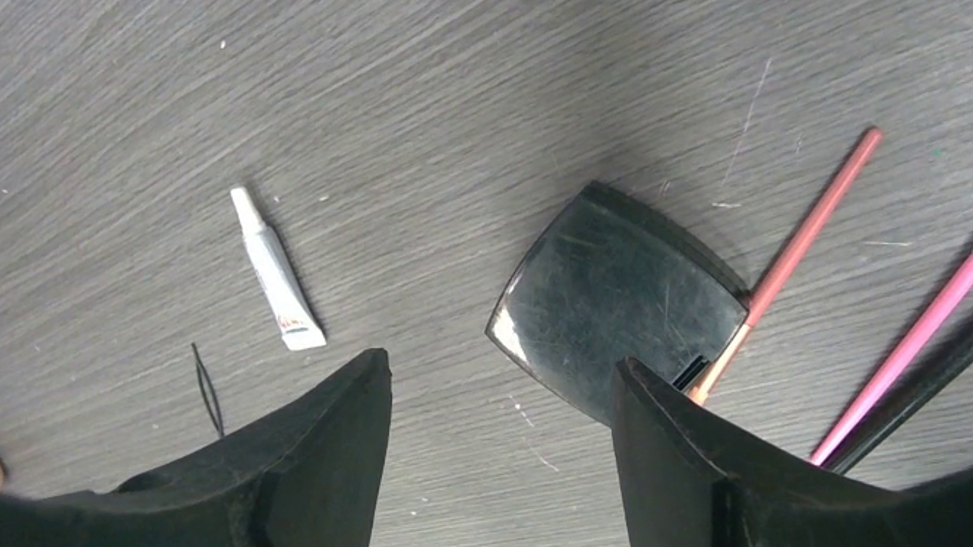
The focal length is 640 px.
Would 'it's to the left of the white tube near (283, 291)' be a correct hint for locating the black compact in this photo?
[1] yes
[2] no
2
Consider two statements: the black compact is to the right of the white tube, and the black compact is to the left of the white tube. Which statement holds, the second claim or the first claim?
[1] the first claim
[2] the second claim
1
